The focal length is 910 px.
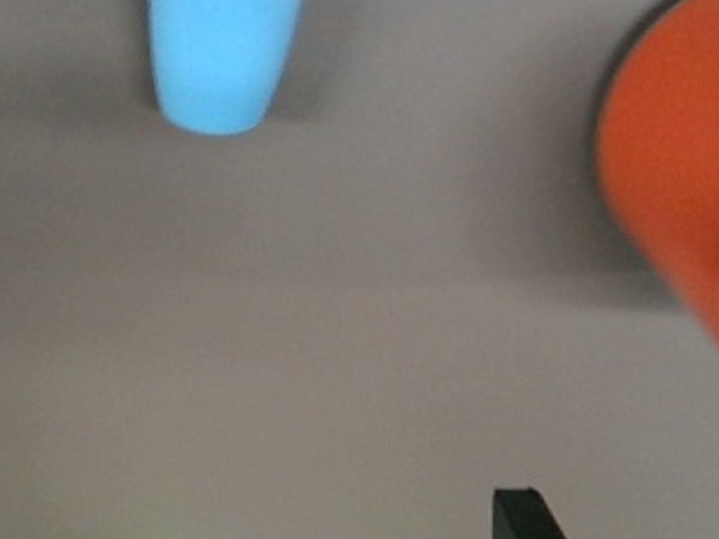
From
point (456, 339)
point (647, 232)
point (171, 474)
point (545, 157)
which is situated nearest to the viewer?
point (647, 232)

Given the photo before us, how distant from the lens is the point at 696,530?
0.669 meters

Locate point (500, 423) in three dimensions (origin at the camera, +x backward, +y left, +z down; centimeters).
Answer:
(-61.3, -9.1, 9.9)

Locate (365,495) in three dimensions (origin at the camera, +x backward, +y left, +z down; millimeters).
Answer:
(-638, -3, 153)

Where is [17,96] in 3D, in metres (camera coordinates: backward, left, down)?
(-0.479, 0.189, -0.095)

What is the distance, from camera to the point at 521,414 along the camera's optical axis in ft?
1.998

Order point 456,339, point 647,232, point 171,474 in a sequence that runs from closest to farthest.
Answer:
point 647,232
point 456,339
point 171,474

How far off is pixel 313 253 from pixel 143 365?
0.441 feet

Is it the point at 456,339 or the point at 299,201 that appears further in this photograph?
the point at 456,339

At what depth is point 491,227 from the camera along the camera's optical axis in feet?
1.766

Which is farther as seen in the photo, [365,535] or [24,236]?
[365,535]

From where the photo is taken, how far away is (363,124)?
502mm

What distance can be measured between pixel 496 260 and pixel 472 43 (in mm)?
135

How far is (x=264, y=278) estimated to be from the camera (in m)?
0.547

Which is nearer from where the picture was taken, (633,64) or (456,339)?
(633,64)

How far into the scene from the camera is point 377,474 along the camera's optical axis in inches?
24.76

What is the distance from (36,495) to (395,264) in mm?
300

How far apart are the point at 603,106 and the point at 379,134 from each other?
4.89 inches

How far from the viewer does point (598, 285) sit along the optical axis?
56.3 cm

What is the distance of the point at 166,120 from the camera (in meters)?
0.493

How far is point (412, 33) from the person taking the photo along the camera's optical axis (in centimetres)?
47.7

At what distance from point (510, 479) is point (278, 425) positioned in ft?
0.533

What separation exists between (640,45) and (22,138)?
33.9 centimetres
